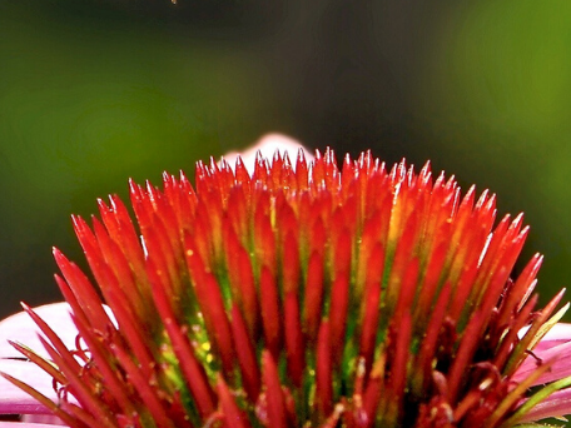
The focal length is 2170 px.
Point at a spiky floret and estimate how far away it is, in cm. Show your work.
Position in the image: (296, 326)
Edge pixels: (21, 348), (555, 307)
Size in pixels = √((555 - 21)² + (348 - 307)²) = 536 px
Physical size ≈ 2.5 cm
Distance = focal length · physical size / size in pixels = 2170 · 2.5 / 536 = 10.1 cm
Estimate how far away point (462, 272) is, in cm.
10.5
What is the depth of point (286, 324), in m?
0.101
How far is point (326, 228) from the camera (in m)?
0.104
